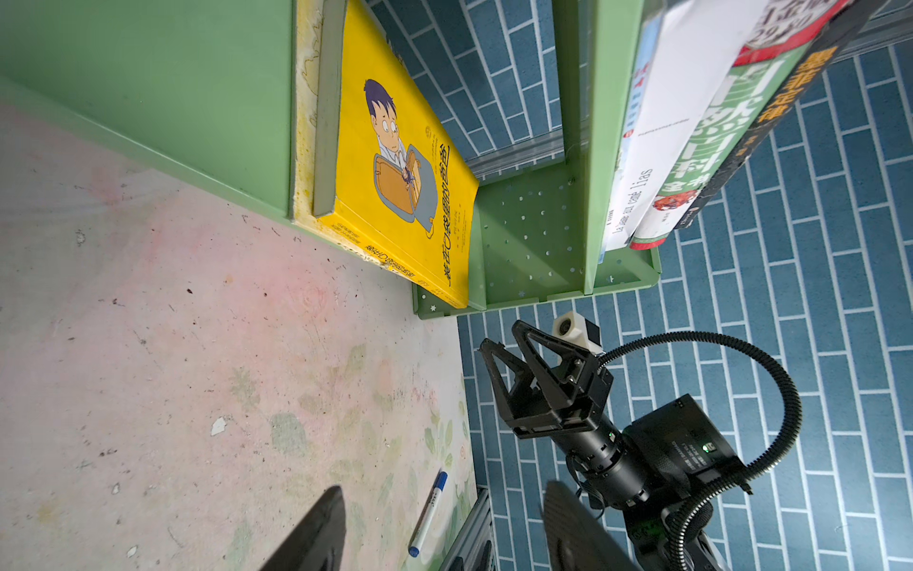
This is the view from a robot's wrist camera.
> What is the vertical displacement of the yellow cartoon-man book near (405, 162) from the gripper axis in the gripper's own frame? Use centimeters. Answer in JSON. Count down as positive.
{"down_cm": -7.2}
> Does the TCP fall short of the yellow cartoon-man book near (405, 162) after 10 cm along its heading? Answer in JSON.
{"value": true}
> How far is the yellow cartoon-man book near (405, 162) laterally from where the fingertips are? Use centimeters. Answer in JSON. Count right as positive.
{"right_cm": -2.8}
